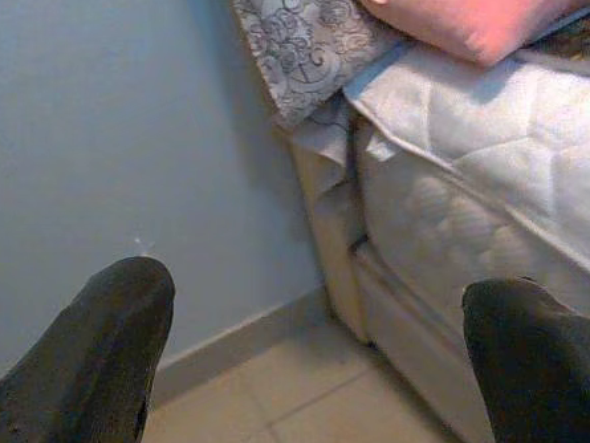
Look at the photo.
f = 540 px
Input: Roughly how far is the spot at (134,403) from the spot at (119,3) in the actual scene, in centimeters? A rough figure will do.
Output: 80 centimeters.
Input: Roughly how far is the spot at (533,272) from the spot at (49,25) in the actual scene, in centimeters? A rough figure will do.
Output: 69 centimeters.
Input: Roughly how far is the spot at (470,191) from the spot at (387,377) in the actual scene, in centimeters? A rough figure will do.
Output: 55 centimeters.
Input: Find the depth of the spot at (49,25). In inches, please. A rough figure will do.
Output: 29 inches.
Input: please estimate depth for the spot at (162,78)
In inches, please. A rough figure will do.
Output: 33 inches.
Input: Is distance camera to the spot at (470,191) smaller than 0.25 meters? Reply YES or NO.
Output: NO.
